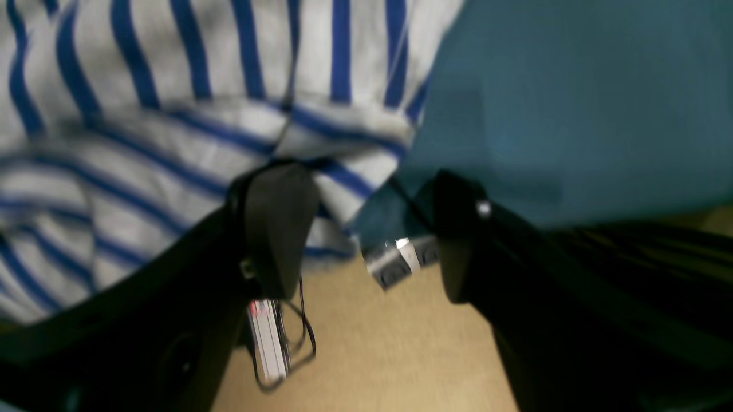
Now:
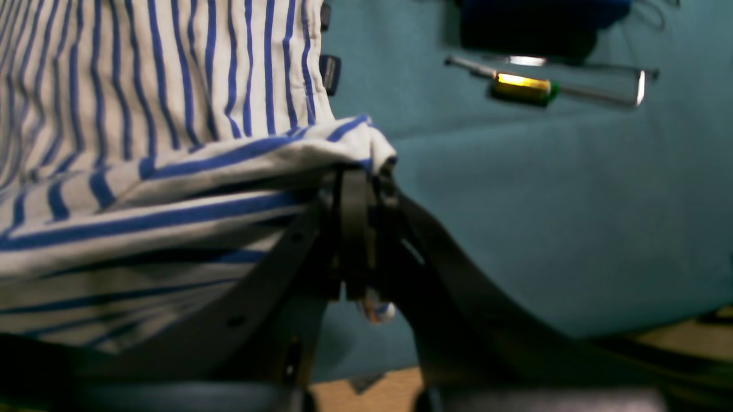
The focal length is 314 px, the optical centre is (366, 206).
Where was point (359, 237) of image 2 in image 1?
moved
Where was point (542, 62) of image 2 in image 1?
out of view
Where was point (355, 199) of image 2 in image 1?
moved
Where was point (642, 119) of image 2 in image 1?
out of view
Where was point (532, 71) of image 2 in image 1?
out of view
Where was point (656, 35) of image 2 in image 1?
out of view
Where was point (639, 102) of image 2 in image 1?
out of view
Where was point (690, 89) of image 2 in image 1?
out of view
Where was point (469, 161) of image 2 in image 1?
out of view
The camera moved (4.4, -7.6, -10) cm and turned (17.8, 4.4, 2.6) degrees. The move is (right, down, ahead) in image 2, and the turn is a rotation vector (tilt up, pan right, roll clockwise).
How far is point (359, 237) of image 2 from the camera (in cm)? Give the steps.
Same point in image 1: it moved, so can't triangulate
Estimated depth ≈ 9.4 cm
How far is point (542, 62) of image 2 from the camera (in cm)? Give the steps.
Same point in image 1: out of view, so can't triangulate
Estimated depth ≈ 26.8 cm
